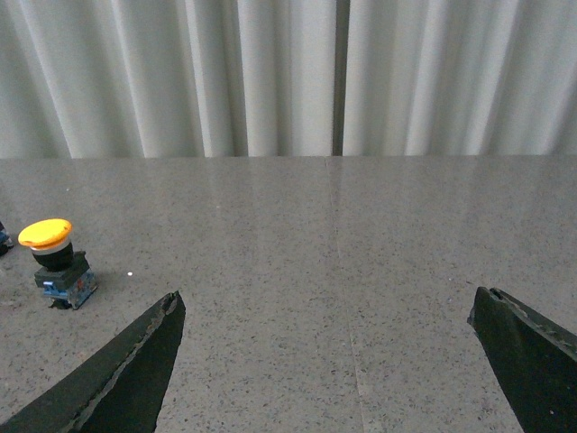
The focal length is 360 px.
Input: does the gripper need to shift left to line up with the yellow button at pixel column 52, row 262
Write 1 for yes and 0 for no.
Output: 1
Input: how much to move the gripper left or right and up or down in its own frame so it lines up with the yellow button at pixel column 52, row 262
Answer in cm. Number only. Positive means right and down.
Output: [-20.9, 11.3]
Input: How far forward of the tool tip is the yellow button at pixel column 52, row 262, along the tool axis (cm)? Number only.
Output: 16.7
